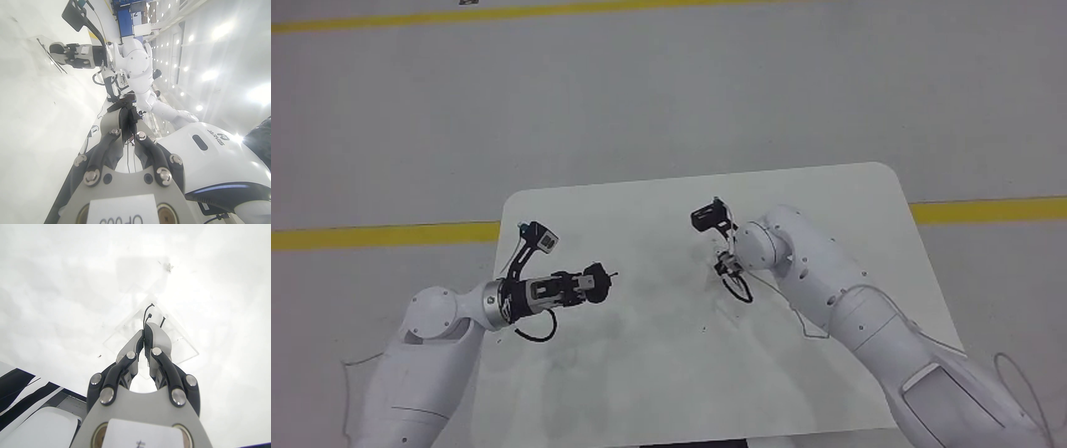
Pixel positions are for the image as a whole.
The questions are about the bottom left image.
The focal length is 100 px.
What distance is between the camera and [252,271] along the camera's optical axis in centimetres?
10.7

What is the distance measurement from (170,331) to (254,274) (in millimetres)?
117

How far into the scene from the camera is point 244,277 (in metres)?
0.11

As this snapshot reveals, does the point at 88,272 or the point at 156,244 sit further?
the point at 88,272

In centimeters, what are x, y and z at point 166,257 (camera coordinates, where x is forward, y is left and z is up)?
(11.3, -2.7, 8.6)

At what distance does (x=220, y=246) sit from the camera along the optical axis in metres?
0.10

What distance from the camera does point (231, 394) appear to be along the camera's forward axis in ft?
0.66

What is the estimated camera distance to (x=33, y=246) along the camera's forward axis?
0.13 metres

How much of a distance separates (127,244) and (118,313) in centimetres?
9.0

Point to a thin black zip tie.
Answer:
(145, 313)

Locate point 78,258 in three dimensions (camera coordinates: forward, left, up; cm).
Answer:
(12.8, 8.8, 9.4)

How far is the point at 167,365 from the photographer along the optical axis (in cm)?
7.5

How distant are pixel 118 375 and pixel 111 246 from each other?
145mm

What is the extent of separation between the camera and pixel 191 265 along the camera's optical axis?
0.371ft

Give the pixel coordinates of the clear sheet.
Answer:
(183, 347)

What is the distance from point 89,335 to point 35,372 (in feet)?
0.85

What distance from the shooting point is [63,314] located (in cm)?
17.2

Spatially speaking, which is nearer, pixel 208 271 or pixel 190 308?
pixel 208 271

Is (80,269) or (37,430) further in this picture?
(37,430)
